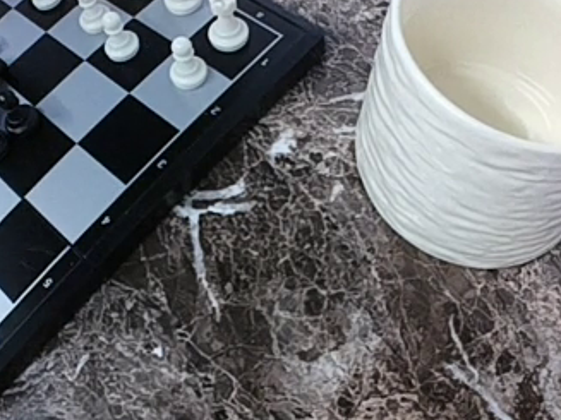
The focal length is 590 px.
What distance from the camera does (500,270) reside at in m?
0.225

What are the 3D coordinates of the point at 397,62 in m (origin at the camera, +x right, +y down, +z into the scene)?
(0.035, -0.044, 0.169)

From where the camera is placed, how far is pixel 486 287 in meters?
0.222

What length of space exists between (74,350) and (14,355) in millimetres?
25

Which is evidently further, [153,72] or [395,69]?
[153,72]

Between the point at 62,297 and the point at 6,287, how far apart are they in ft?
0.081

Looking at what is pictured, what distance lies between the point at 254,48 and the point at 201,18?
0.032m

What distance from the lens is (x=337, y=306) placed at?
0.728 ft

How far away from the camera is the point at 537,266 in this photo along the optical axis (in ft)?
0.736

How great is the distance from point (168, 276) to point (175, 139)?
5.5 cm

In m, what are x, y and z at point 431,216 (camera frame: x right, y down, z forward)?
(0.052, 0.002, 0.200)

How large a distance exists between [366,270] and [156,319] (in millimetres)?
84

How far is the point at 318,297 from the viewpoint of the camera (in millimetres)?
223

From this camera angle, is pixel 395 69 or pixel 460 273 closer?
pixel 395 69

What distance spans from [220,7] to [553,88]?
0.138 m

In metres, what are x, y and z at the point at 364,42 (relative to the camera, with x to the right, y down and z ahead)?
(0.041, -0.080, 0.273)

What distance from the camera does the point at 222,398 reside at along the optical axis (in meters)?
0.209

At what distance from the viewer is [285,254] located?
0.231 meters

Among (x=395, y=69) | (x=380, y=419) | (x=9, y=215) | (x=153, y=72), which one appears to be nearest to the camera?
(x=395, y=69)

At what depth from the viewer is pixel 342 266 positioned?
8.99 inches

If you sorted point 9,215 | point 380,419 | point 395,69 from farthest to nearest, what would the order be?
1. point 9,215
2. point 380,419
3. point 395,69

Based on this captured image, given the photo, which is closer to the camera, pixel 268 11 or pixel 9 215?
pixel 9 215

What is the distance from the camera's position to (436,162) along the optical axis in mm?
175
